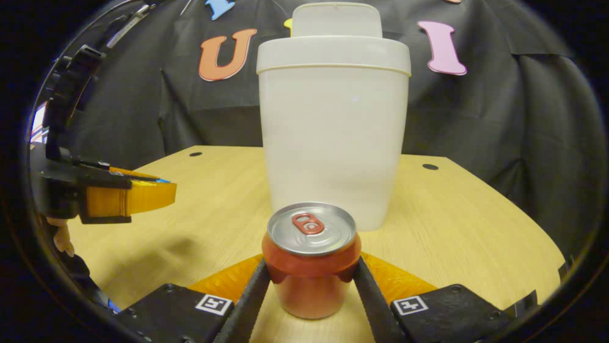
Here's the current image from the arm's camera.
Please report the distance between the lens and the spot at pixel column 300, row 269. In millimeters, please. 98
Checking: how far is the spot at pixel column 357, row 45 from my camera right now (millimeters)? 174
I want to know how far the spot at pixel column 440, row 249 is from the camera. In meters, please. 0.211
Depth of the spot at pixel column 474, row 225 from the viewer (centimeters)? 24.1
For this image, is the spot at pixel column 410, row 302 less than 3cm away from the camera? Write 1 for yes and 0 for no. 0
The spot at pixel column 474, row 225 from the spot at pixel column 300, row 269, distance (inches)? 13.7
